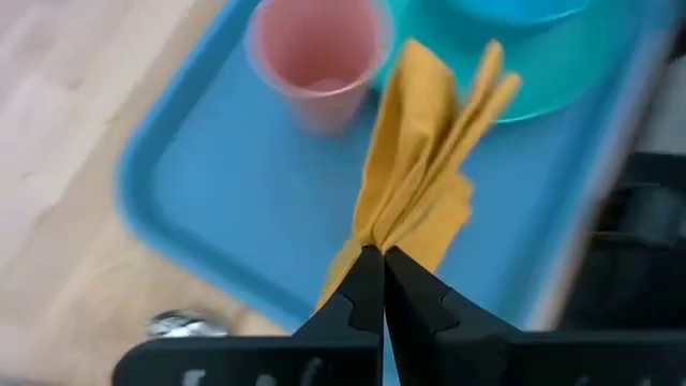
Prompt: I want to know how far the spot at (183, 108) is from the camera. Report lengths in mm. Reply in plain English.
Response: From the lens, the spot at (183, 108) is about 315 mm away.

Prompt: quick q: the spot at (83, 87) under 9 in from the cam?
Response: No

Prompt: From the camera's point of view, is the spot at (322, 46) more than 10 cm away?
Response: Yes

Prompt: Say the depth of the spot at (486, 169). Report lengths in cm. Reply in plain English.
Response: The spot at (486, 169) is at a depth of 31.1 cm.

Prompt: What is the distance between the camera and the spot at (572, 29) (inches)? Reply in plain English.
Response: Seen from the camera, the spot at (572, 29) lies at a depth of 12.3 in.

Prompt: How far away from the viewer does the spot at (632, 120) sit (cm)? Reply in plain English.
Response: The z-distance from the camera to the spot at (632, 120) is 30.6 cm.

